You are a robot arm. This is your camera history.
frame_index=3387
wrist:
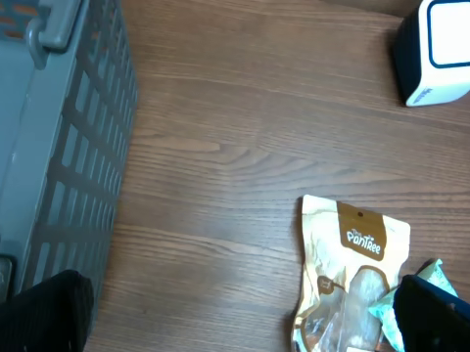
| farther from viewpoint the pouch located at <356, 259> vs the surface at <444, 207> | the surface at <444, 207> |
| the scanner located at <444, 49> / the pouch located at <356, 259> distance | 11 inches |
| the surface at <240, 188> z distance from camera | 16 inches |
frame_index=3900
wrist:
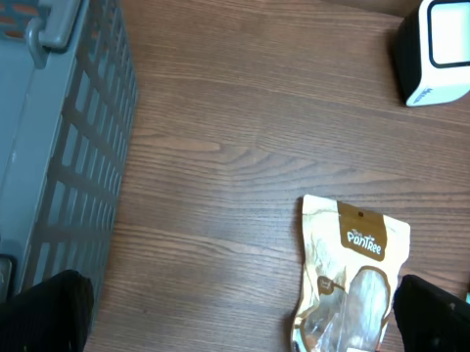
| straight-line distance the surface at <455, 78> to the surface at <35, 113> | 18 inches |
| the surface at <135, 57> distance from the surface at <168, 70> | 2 inches |
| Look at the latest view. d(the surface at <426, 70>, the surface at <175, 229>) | 15 inches |
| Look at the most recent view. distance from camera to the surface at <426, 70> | 15 inches |
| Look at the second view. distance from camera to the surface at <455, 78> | 16 inches |
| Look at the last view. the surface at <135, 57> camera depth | 17 inches |
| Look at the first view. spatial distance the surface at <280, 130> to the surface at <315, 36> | 6 inches |
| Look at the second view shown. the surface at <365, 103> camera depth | 18 inches |
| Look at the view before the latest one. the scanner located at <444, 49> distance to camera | 15 inches |
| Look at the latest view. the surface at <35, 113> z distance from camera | 6 inches |
